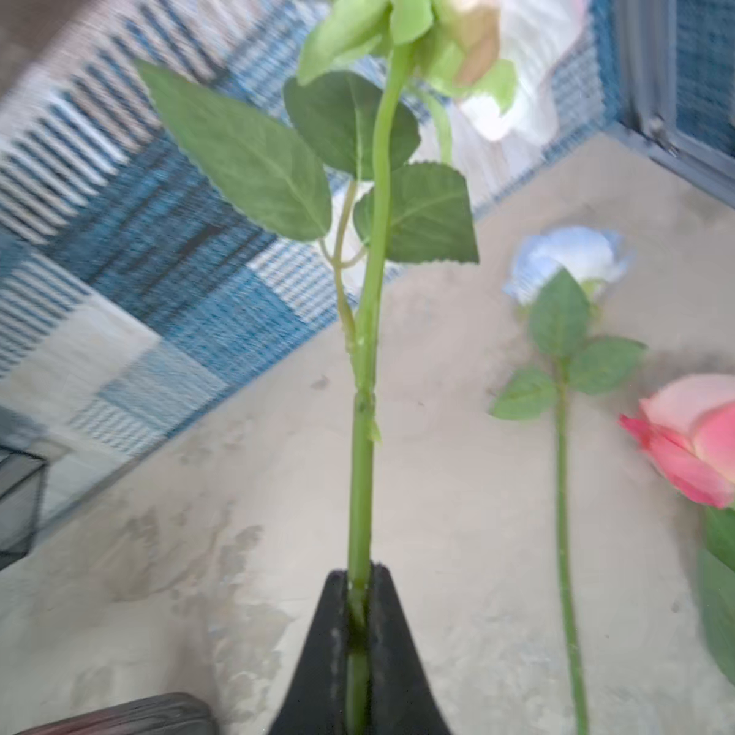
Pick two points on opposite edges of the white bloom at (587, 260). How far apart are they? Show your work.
Physical size ≈ 10.1 cm
Edge pixels: (511, 269), (631, 256)
Size in pixels = √((631 − 511)² + (269 − 256)²) = 121 px
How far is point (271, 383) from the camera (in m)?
0.508
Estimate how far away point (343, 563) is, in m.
0.343
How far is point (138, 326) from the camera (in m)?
0.484
